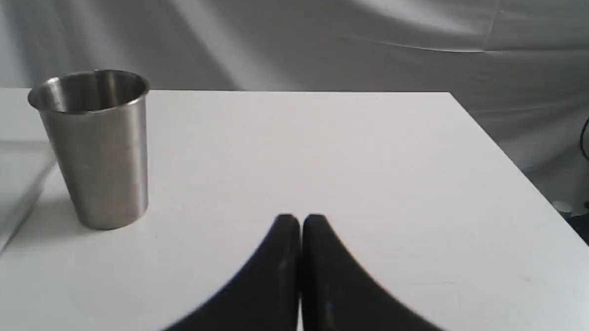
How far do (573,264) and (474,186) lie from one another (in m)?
0.13

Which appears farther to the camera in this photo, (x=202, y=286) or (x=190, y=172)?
(x=190, y=172)

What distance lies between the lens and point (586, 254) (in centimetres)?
41.0

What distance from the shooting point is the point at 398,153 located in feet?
1.76

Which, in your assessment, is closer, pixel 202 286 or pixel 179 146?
pixel 202 286

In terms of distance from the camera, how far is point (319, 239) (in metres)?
0.10

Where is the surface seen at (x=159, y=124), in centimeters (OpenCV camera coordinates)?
(-16.8, -5.1, 55.3)

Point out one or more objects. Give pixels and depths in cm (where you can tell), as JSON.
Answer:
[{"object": "draped grey cloth backdrop", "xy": [326, 35]}, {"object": "cup", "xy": [97, 149], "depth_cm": 34.0}]

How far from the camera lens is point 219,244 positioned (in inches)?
14.99

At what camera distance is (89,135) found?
0.33 meters

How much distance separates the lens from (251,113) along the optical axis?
0.60m

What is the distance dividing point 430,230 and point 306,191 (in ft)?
0.41

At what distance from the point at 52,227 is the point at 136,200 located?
7.3cm

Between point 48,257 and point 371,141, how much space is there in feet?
1.22

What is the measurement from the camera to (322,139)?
0.56 meters

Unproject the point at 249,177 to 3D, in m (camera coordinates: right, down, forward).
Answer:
(-0.048, 0.013, 0.470)

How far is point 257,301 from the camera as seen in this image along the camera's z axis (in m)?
0.08
